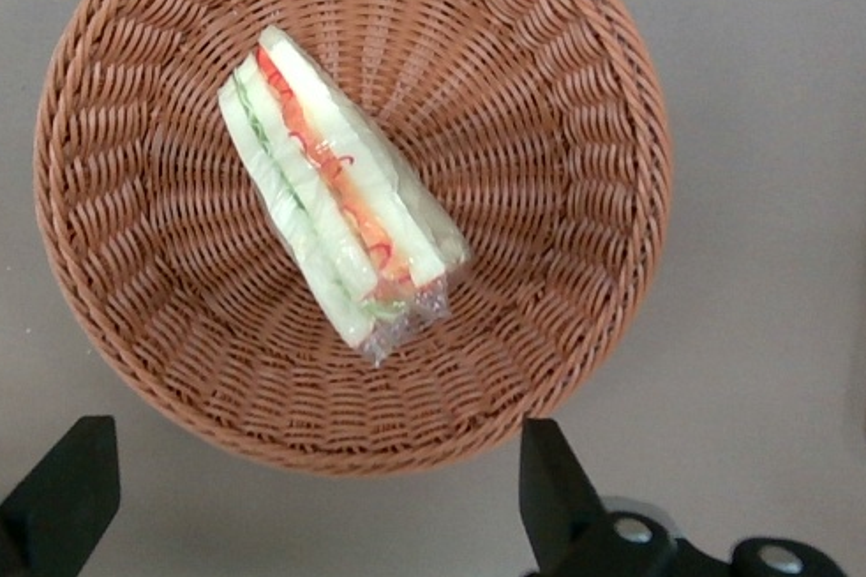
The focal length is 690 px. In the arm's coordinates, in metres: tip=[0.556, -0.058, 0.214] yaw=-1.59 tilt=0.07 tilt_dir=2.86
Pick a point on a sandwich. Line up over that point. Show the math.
Sandwich: at (337, 191)
Going straight down, the gripper lands at: (344, 295)
Error right in the image ≈ -0.004 m
Error up in the image ≈ 0.033 m
Image right, in the arm's axes = (cos(yaw), sin(yaw)) = (cos(-1.59), sin(-1.59)) = (-0.019, -1.000)
Image up, in the arm's axes = (-sin(yaw), cos(yaw)) = (1.000, -0.019)
Move = error right × image right + error up × image up = -0.004 × (-0.019, -1.000) + 0.033 × (1.000, -0.019) = (0.033, 0.003) m
Target = tip + move = (0.556, -0.058) + (0.033, 0.003) = (0.589, -0.055) m
Length of the move = √(0.033² + 0.003²) = 0.033 m
Lined up before the move (within 0.02 m)? 0.033 ≥ 0.02, so no
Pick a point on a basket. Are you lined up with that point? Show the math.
Basket: at (547, 94)
Going straight down, the gripper lands at: (344, 295)
Error right in the image ≈ 0.097 m
Error up in the image ≈ 0.064 m
Image right, in the arm's axes = (cos(yaw), sin(yaw)) = (cos(-1.59), sin(-1.59)) = (-0.019, -1.000)
Image up, in the arm's axes = (-sin(yaw), cos(yaw)) = (1.000, -0.019)
Move = error right × image right + error up × image up = 0.097 × (-0.019, -1.000) + 0.064 × (1.000, -0.019) = (0.062, -0.098) m
Target = tip + move = (0.556, -0.058) + (0.062, -0.098) = (0.618, -0.156) m
Length of the move = √(0.062² + (-0.098)²) = 0.116 m
Lined up (within 0.02 m)? 0.116 ≥ 0.02, so no
